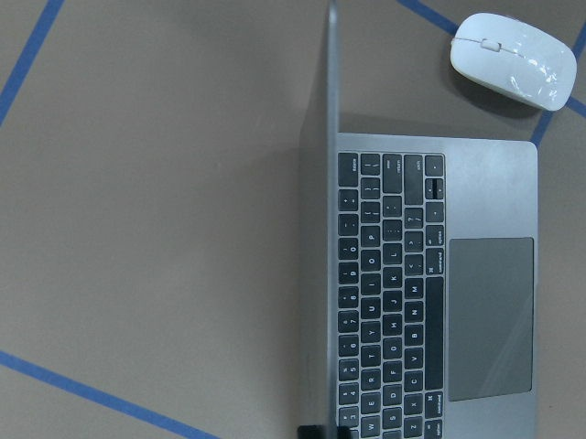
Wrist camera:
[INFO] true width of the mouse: 6 centimeters
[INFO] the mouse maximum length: 11 centimeters
